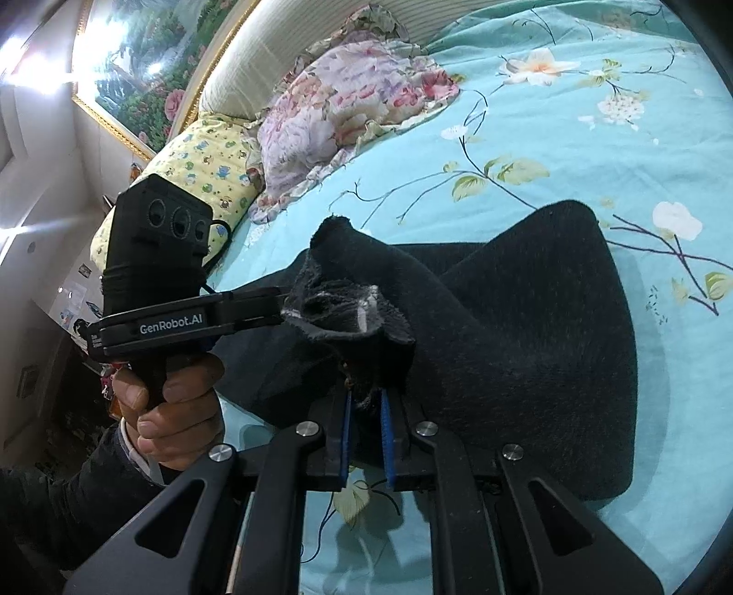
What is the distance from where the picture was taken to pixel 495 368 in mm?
90

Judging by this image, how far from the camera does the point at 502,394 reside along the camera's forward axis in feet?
0.280

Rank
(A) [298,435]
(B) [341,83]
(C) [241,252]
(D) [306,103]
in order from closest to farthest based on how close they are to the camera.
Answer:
(A) [298,435] → (B) [341,83] → (D) [306,103] → (C) [241,252]

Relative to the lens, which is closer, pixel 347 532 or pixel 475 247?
pixel 347 532

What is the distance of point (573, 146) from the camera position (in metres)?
0.140

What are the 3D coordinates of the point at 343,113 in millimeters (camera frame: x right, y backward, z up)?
(-34, -366, 296)

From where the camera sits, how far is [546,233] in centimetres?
9.6

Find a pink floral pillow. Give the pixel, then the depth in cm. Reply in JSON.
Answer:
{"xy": [348, 105], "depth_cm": 35.7}

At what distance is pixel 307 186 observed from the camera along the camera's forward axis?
45.7cm

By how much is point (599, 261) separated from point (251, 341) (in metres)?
0.282

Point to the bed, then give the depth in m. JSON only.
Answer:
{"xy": [573, 151], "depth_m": 0.138}

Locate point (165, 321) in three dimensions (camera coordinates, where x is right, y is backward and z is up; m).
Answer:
(-0.085, -0.098, -0.007)

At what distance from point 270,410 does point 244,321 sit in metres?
0.108

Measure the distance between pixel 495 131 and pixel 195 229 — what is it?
10.69 inches

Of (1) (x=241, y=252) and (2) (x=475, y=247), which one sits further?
(1) (x=241, y=252)

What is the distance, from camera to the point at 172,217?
5.62 inches

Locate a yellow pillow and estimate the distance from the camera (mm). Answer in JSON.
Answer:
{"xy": [202, 179], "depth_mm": 518}

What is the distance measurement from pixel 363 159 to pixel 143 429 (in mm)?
384

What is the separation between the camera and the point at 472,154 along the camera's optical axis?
21.6cm

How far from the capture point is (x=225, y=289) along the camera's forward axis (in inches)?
18.48
